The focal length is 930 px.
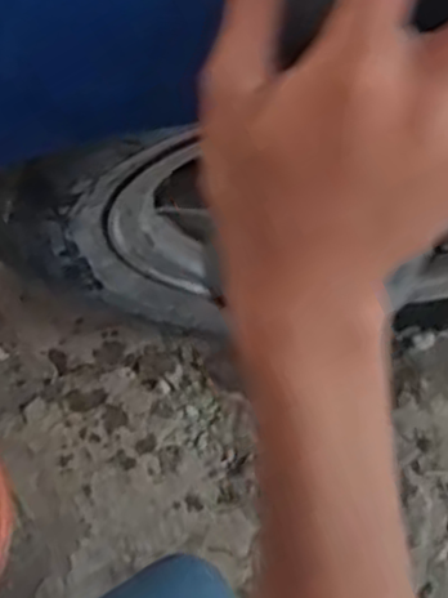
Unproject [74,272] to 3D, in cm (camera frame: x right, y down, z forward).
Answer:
(-11.8, -2.2, 74.8)

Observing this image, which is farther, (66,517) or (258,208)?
(66,517)

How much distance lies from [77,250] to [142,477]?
31.9cm

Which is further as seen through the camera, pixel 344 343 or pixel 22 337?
pixel 22 337

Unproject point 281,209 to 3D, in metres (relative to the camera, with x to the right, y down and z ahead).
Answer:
(0.019, -0.030, 0.304)

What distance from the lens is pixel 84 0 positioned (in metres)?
0.428

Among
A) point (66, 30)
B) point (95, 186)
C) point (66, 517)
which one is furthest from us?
point (66, 517)

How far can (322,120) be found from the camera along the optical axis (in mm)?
294

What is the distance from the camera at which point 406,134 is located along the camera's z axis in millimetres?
294

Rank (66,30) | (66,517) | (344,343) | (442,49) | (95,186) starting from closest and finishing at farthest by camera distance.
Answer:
(442,49) → (344,343) → (66,30) → (95,186) → (66,517)

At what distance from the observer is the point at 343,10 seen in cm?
27.8

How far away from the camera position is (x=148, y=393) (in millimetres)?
973

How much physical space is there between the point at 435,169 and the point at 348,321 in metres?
0.063

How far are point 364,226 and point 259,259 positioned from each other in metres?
0.037

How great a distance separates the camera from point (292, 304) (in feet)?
1.061

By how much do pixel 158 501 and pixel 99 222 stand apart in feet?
1.206

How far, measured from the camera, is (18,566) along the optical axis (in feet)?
3.021

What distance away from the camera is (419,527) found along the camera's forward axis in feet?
3.064

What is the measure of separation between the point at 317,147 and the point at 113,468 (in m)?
0.705

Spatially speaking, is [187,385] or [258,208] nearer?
[258,208]

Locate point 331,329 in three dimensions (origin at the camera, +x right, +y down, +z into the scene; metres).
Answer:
(0.038, 0.010, 0.330)

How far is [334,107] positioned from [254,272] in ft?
0.204

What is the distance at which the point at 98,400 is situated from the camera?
0.970m
